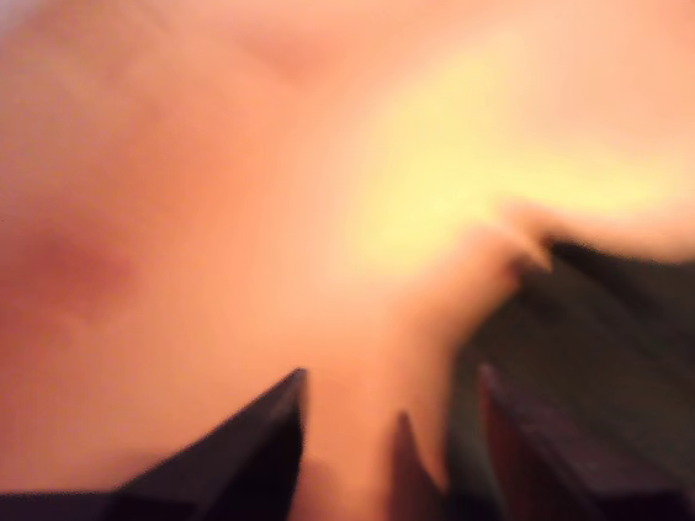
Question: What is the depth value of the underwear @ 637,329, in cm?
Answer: 20.2 cm.

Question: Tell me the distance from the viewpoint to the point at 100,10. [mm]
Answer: 333 mm.

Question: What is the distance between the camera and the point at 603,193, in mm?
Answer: 222 mm.

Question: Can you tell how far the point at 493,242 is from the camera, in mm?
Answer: 227 mm.

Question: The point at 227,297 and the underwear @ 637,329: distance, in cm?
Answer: 16.7 cm.

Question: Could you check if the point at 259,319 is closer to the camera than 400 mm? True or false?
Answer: True.

